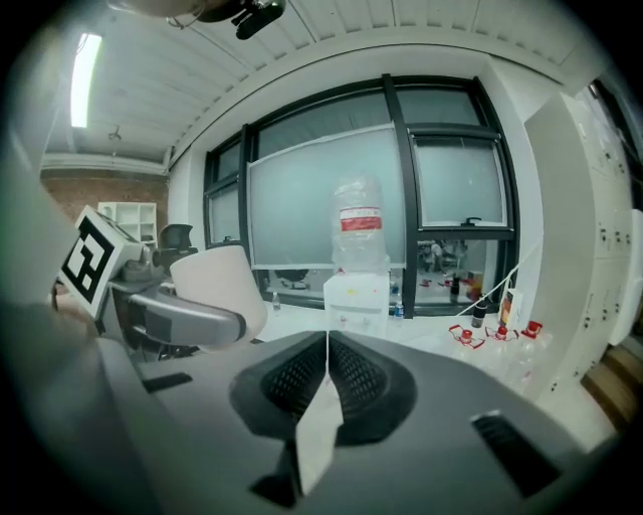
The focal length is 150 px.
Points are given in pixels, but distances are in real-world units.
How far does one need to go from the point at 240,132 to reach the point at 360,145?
64.20 inches

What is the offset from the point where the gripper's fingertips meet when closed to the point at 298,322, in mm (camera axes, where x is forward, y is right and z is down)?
(1069, -203, 481)

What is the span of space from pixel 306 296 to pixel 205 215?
190.1 centimetres

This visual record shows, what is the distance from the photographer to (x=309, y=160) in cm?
127.7

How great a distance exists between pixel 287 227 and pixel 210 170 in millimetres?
1808

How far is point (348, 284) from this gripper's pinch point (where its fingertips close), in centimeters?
55.9

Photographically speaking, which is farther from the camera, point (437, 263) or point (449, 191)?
point (437, 263)

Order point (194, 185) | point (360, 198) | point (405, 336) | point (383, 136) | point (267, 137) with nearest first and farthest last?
1. point (360, 198)
2. point (405, 336)
3. point (383, 136)
4. point (267, 137)
5. point (194, 185)

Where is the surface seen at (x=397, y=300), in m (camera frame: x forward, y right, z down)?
(1.240, 0.641, 0.381)

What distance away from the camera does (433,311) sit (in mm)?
1044

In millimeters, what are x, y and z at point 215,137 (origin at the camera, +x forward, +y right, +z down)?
(1506, -1511, -1658)

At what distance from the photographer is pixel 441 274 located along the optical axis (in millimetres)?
1078

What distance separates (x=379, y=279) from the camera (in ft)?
2.148

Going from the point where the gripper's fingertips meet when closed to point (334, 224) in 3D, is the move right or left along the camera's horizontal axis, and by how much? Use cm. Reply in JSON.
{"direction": "right", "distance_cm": 5.1}

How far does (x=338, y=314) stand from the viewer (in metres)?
0.713

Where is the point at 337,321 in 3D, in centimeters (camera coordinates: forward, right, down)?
(72.1, 6.2, 32.0)

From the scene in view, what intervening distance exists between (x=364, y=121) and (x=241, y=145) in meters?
1.403

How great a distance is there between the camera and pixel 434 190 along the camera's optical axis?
0.950 meters

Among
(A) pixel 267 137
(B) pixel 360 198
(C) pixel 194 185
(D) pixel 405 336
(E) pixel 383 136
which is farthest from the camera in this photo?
(C) pixel 194 185

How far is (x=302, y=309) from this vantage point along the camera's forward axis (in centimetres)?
141.0

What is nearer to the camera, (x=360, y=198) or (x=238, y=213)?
(x=360, y=198)

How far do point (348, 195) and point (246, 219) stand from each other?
139.8cm

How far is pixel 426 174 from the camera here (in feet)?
3.119

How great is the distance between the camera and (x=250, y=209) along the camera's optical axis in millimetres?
1597

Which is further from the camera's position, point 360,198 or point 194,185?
point 194,185

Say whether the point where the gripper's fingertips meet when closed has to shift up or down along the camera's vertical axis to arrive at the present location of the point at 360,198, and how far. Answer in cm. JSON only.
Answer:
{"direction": "up", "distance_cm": 30.0}

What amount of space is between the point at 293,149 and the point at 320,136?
29.7cm
